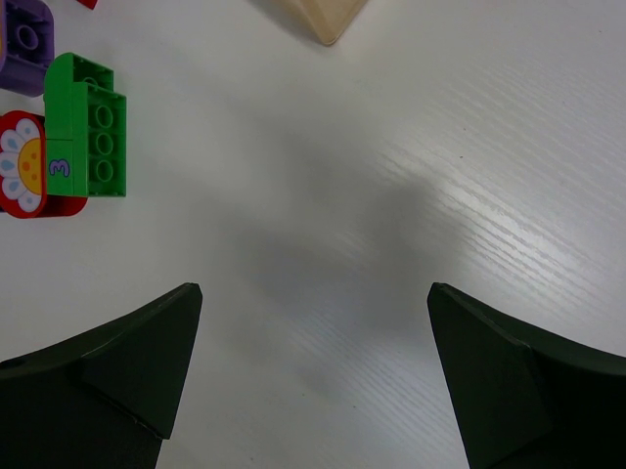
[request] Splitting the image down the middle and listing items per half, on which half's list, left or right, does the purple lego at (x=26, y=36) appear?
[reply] left
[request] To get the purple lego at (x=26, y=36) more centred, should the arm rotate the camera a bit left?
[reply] yes
